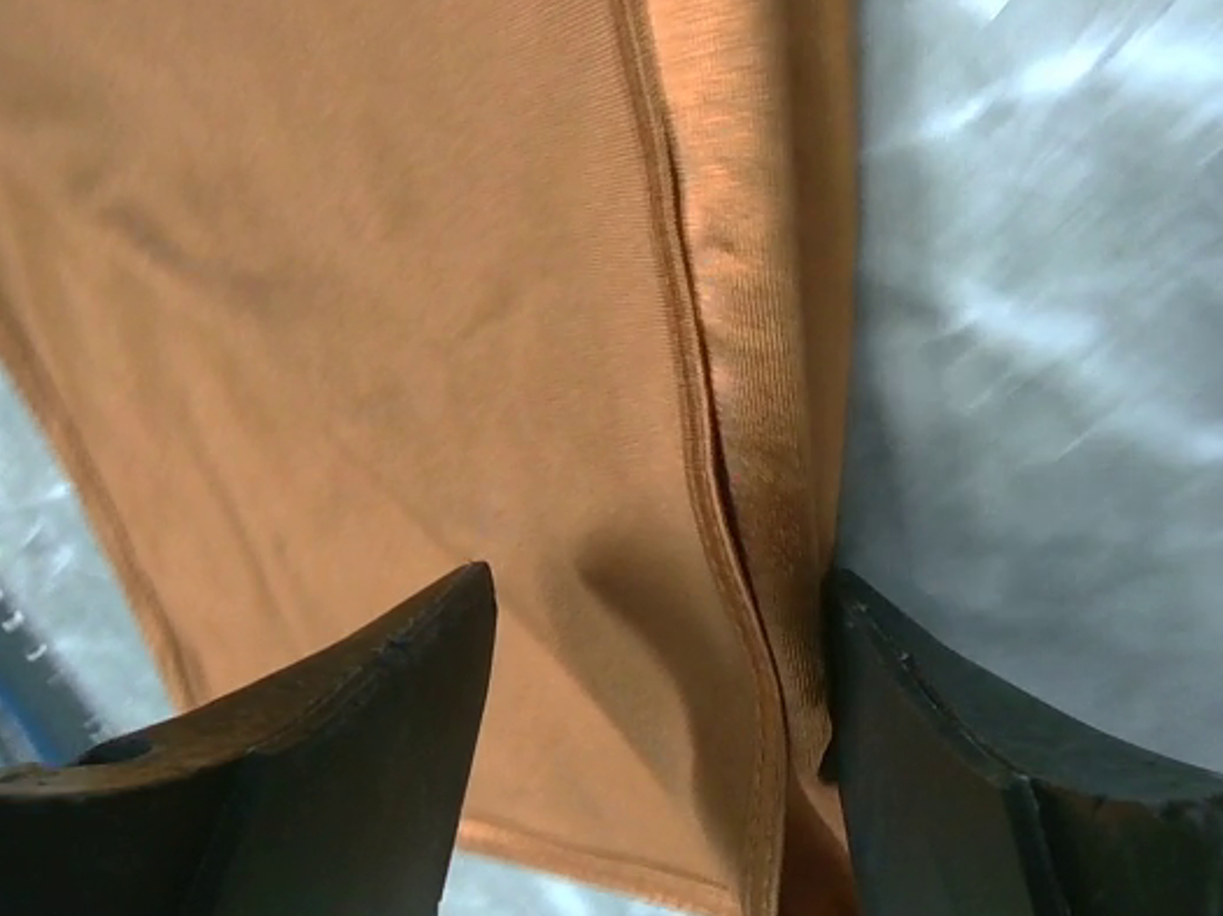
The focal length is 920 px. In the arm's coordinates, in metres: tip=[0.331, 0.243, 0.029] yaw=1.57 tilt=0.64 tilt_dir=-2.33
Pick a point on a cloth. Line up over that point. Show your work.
Cloth: at (383, 255)
Spot straight below the gripper: (672, 571)
Offset right in the image ≈ -0.060 m
Offset up in the image ≈ 0.047 m
Image right, in the arm's axes = (cos(yaw), sin(yaw)) = (cos(1.57), sin(1.57)) = (0.001, 1.000)
Image up, in the arm's axes = (-sin(yaw), cos(yaw)) = (-1.000, 0.001)
Move = offset right · image right + offset up · image up = -0.060 · (0.001, 1.000) + 0.047 · (-1.000, 0.001) = (-0.047, -0.060) m
New position = tip + move = (0.331, 0.243) + (-0.047, -0.060) = (0.284, 0.183) m
Length of the move = √((-0.047)² + (-0.060)²) = 0.076 m
Lined up already (within 0.02 m)? 0.076 ≥ 0.02, so no
